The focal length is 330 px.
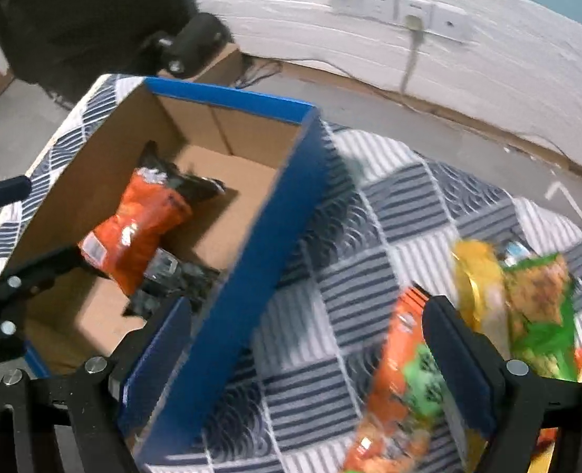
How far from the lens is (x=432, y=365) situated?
217 millimetres

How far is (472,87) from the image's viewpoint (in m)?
0.66

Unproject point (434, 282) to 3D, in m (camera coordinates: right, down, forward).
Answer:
(0.129, 0.044, 0.274)

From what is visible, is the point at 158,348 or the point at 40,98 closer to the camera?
the point at 158,348

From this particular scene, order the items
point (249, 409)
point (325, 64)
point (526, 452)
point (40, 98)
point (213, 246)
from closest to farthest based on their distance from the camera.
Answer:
point (526, 452) < point (249, 409) < point (213, 246) < point (325, 64) < point (40, 98)

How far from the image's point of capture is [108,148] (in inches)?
12.32

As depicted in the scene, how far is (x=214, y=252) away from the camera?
328mm

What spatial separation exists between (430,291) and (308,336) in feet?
0.38

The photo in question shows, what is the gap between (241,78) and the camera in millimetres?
988

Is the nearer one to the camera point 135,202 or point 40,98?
point 135,202

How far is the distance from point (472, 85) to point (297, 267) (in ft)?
2.25

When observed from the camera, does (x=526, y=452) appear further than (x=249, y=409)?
No

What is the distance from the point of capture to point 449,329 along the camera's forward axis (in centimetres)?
8.7

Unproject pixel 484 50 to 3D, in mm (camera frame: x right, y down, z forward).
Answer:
(435, -412, 548)

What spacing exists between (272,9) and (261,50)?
183 mm

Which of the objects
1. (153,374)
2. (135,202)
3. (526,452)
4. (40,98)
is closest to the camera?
(526,452)

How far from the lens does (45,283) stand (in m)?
0.13

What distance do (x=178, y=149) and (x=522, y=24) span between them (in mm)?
699

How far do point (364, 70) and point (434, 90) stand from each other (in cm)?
20.5

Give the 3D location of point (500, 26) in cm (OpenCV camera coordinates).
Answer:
(43.9, -43.6, 47.3)

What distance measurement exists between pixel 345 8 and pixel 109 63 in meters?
0.68

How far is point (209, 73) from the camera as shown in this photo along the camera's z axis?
0.89 m

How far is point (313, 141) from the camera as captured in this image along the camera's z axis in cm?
25.5
